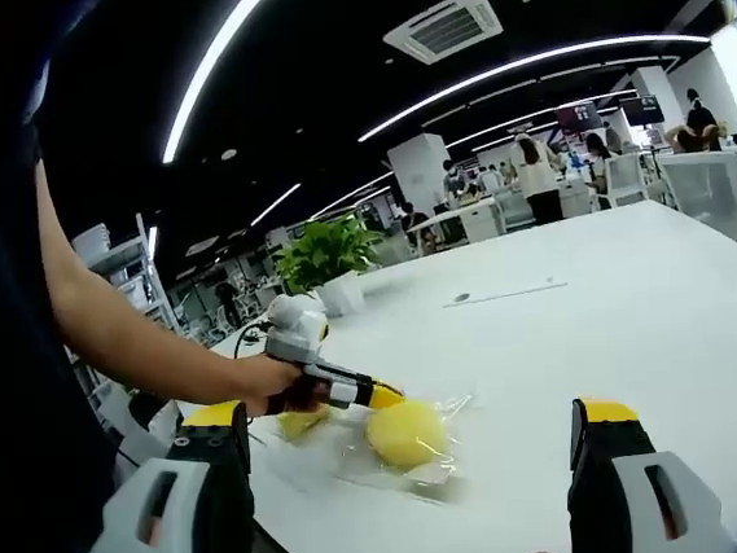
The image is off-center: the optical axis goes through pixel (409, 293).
Where would the plant be in the camera's coordinate system (x right, y down, z forward)? Give x, y, z in cm. -> (-24.9, -11.2, 84.8)
What translation vector, in cm, points from the camera to the round yellow silicone sample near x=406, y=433? Axes: x right, y down, z forward. -> (-0.4, 15.0, 25.0)
